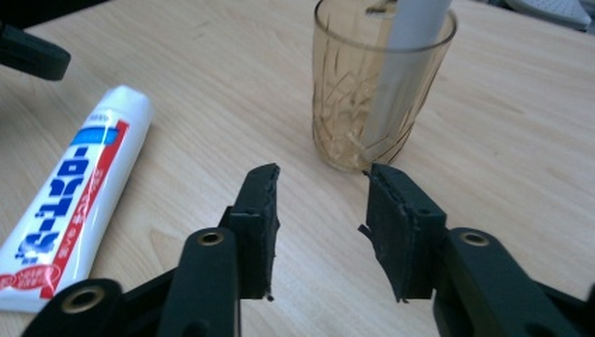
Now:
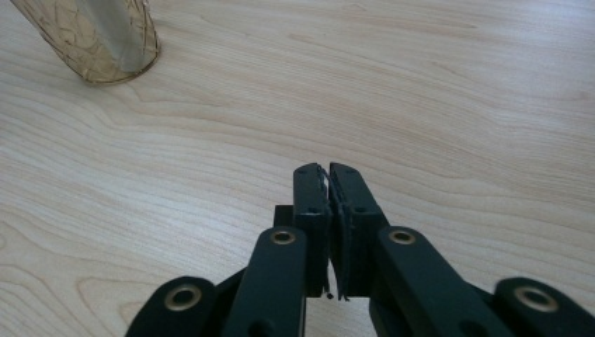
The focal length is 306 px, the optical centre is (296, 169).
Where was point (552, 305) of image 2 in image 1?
on the gripper
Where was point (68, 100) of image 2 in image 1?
[308, 176]
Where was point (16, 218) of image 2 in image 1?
[271, 314]
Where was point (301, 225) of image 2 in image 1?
on the gripper
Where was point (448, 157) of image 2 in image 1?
out of view
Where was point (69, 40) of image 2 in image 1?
[348, 131]
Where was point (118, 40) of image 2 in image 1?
[390, 140]
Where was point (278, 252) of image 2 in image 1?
on the gripper
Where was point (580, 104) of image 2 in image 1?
out of view
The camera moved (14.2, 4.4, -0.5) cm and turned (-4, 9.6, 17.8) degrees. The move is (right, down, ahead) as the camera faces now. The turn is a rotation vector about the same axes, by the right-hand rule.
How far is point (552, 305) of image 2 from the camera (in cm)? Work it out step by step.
Match in image 1: it moves with the camera, so can't triangulate
Depth ≈ 5.4 cm
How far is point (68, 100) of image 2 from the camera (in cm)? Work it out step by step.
Match in image 1: (308, 176)
Lens distortion: small
With the camera's turn undone = (308, 176) rotated by (4, -9.6, -17.8) degrees = (256, 159)
Shift in x = 256 - 68 = 188 px
Pixels from centre = 256 - 296 = -40 px
Depth = (focal length * move right - pixels from centre * move ahead) / shift = (306 * 14.2 - (-40) * (-0.5)) / 188 = (4345.2 - 20) / 188 = 4325.2 / 188 = 23.0 cm
